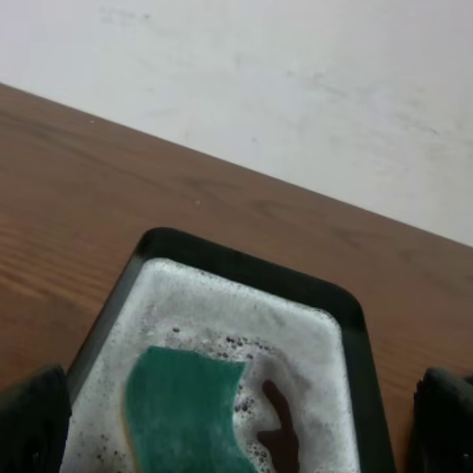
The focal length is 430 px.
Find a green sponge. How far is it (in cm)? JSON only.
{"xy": [180, 382], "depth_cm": 26.4}
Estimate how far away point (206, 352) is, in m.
0.29
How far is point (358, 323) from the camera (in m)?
0.36
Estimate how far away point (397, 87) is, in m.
0.54
